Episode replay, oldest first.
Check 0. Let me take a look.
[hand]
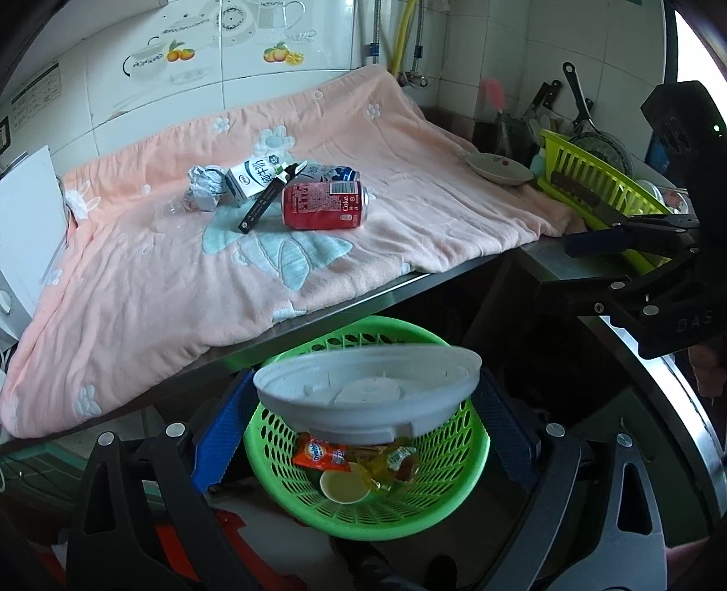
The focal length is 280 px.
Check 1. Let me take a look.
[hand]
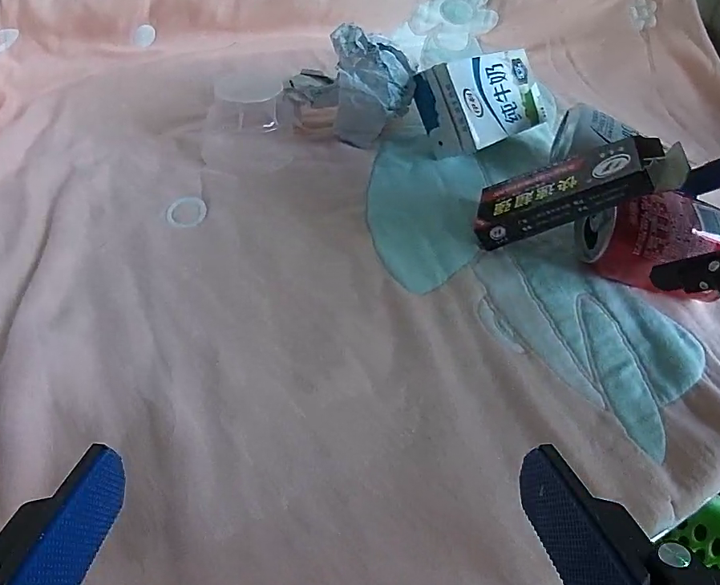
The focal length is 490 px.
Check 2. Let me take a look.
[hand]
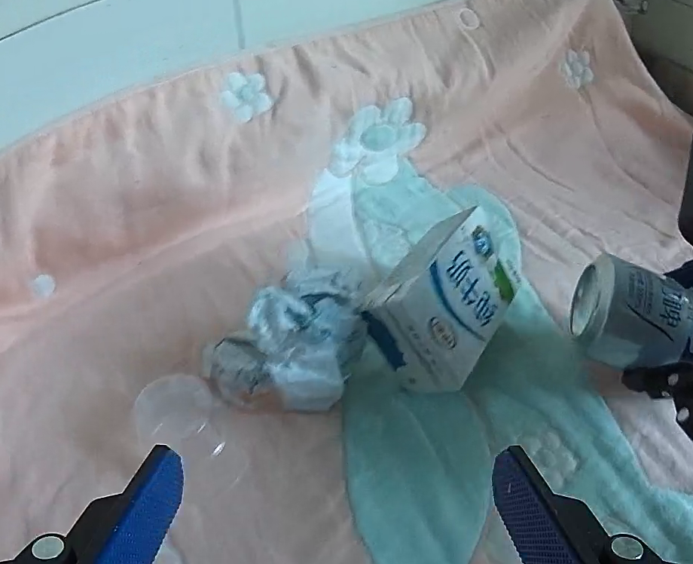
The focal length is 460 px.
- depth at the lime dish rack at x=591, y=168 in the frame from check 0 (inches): 15
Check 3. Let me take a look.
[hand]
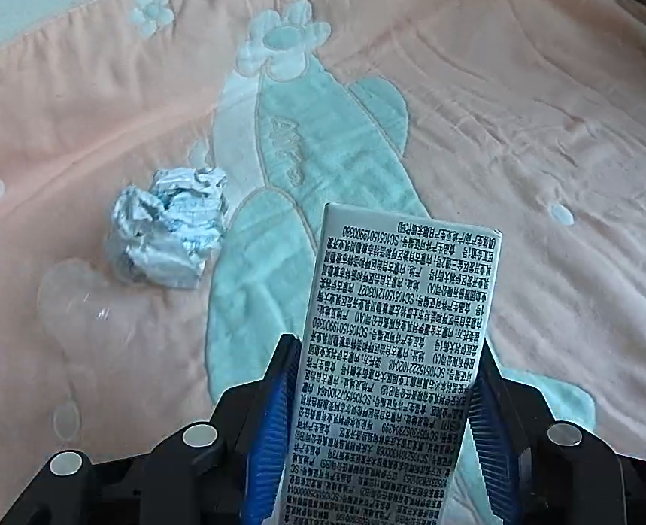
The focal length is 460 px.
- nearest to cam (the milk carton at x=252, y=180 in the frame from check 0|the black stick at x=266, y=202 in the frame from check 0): black stick
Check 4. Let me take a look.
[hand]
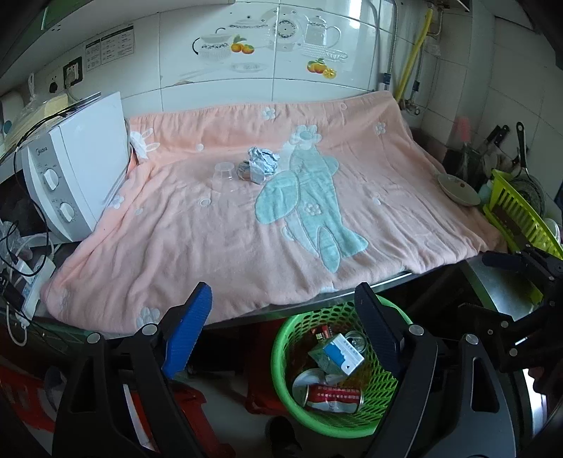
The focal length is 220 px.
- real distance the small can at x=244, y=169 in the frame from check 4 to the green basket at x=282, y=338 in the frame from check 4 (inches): 14
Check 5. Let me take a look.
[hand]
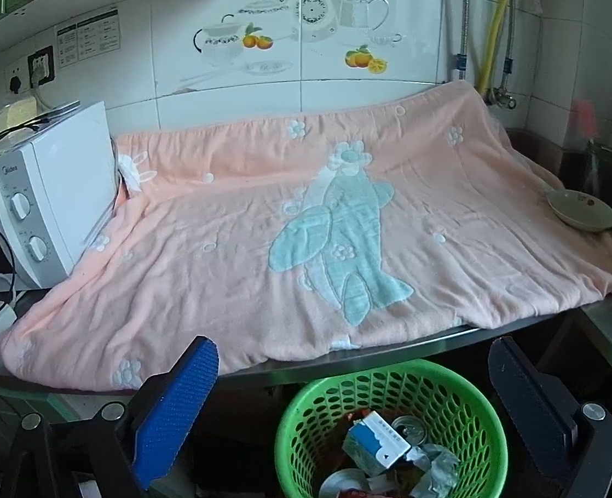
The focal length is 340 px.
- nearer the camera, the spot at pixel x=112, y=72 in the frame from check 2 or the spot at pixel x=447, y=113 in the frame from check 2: spot at pixel x=112, y=72 in the frame from check 2
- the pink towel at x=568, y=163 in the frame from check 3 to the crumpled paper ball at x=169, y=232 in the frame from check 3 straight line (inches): 13
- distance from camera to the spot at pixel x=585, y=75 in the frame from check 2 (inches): 17
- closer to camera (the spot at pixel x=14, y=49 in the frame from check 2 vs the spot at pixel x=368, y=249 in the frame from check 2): spot at pixel x=14, y=49 in the frame from check 2
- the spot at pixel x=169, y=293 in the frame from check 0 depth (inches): 11
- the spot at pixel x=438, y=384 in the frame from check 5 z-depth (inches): 16
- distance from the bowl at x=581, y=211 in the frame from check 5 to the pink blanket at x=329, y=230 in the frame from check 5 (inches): 23
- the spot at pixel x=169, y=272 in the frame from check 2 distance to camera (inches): 14
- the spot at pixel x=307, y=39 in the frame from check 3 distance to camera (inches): 17
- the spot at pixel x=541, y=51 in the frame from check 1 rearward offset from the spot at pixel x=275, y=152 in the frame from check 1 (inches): 7
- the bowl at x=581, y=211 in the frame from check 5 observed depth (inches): 23
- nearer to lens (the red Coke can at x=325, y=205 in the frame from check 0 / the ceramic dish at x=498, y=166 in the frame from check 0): red Coke can
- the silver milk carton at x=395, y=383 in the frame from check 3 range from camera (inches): 4
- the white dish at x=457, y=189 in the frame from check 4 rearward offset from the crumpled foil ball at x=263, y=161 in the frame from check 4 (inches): 5
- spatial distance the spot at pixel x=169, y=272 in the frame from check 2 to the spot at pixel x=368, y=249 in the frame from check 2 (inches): 6
